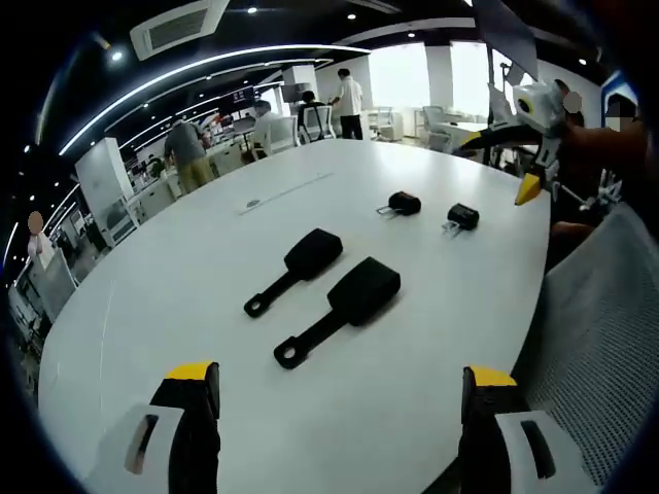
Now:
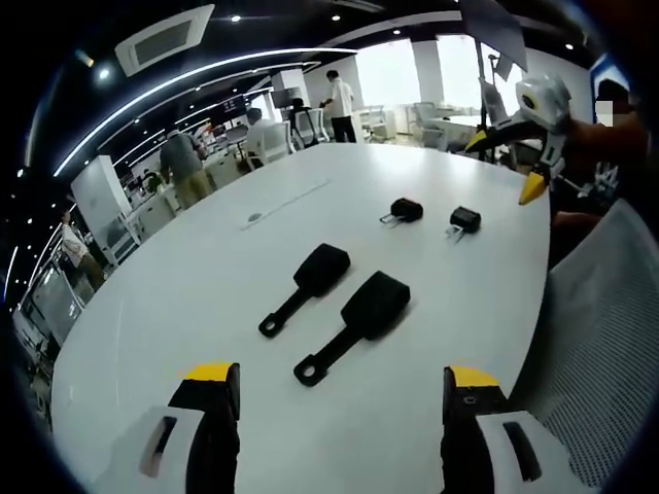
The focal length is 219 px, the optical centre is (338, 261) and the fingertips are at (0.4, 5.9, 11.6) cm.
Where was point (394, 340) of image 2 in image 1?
[382, 327]
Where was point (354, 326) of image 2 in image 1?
[340, 311]
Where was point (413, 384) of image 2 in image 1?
[399, 373]
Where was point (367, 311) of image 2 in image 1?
[354, 296]
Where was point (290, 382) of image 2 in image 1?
[270, 363]
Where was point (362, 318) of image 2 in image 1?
[349, 303]
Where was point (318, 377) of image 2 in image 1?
[299, 359]
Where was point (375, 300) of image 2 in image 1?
[364, 286]
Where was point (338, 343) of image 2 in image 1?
[322, 326]
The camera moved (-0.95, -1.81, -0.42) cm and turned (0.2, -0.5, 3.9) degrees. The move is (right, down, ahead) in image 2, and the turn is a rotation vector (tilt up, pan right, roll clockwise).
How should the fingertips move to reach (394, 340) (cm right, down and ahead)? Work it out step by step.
Match in image 1: (382, 327)
Lens distortion: too large to triangulate
Estimated depth ≈ 21.4 cm
Right of the camera ≈ 6.0 cm
Down from the camera ≈ 8.2 cm
From the fingertips = (right, down, depth) − fingertips = (6.0, 8.2, 21.4) − (0.4, 5.9, 11.6) = (5.6, 2.3, 9.8) cm
Is that point where the fingertips would close? no
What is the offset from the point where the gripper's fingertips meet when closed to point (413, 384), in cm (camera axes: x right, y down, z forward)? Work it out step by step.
Match in image 1: (399, 373)
Lens distortion: too large to triangulate
Estimated depth ≈ 17.5 cm
Right of the camera ≈ 7.1 cm
Down from the camera ≈ 11.6 cm
From the fingertips = (right, down, depth) − fingertips = (7.1, 11.6, 17.5) − (0.4, 5.9, 11.6) = (6.7, 5.7, 5.9) cm
Is that point where the fingertips would close? no
